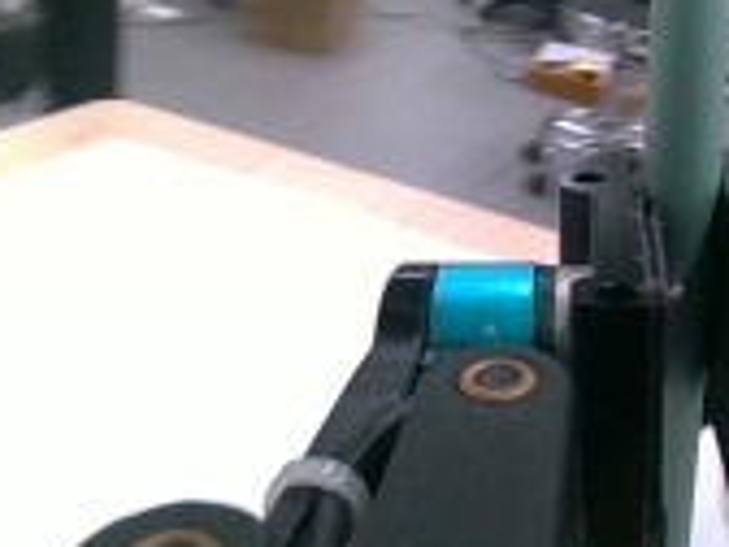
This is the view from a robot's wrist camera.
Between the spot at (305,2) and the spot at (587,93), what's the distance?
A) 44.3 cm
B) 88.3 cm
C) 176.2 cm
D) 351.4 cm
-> B
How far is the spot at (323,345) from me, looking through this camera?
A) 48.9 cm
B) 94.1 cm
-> A
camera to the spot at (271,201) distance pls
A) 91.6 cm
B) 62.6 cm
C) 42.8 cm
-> B
